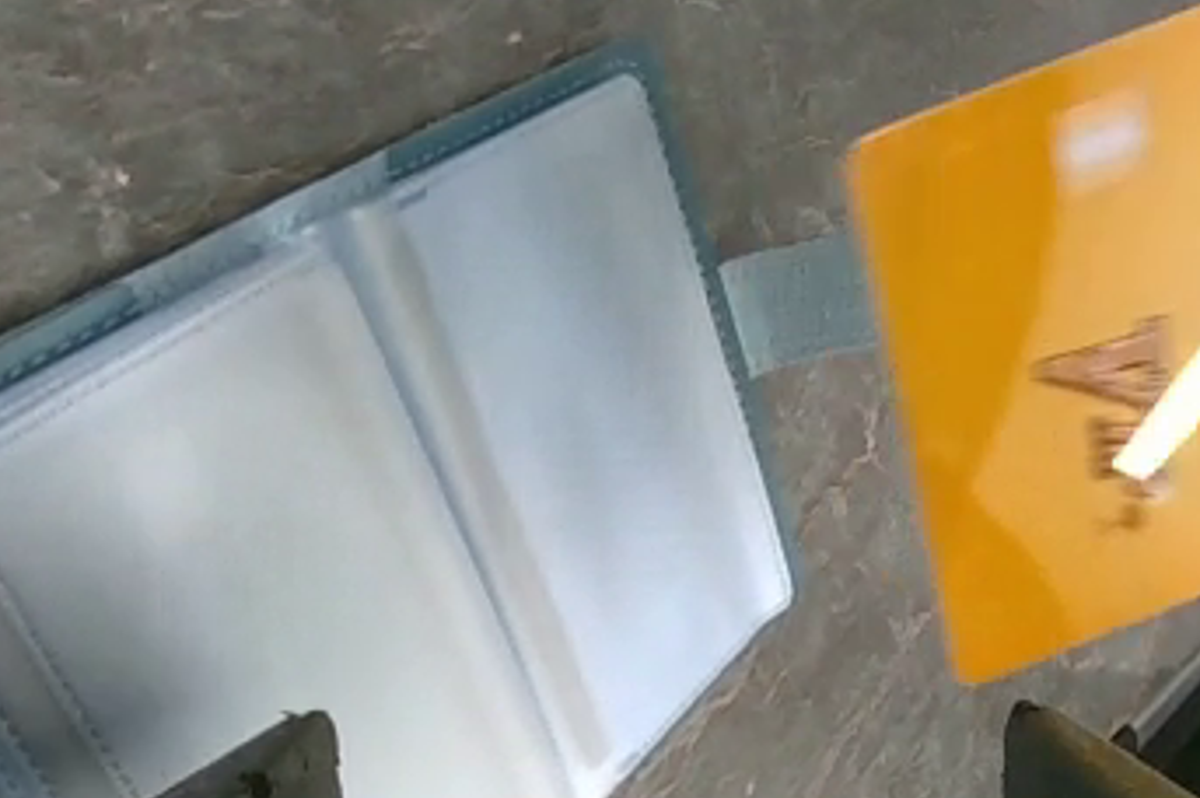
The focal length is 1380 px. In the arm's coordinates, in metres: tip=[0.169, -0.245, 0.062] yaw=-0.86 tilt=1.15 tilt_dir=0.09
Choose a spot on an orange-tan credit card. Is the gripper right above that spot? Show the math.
Orange-tan credit card: pixel (1065, 222)
Spot straight below the gripper: (401, 722)
Offset right in the image ≈ 0.024 m
Offset up in the image ≈ 0.057 m
Image right, in the arm's axes = (cos(yaw), sin(yaw)) = (cos(-0.86), sin(-0.86)) = (0.652, -0.758)
Image up, in the arm's axes = (-sin(yaw), cos(yaw)) = (0.758, 0.652)
Move = offset right × image right + offset up × image up = 0.024 × (0.652, -0.758) + 0.057 × (0.758, 0.652) = (0.059, 0.019) m
New position = tip + move = (0.169, -0.245) + (0.059, 0.019) = (0.228, -0.226) m
Length of the move = √(0.059² + 0.019²) = 0.062 m
Lined up (within 0.02 m)? 0.062 ≥ 0.02, so no
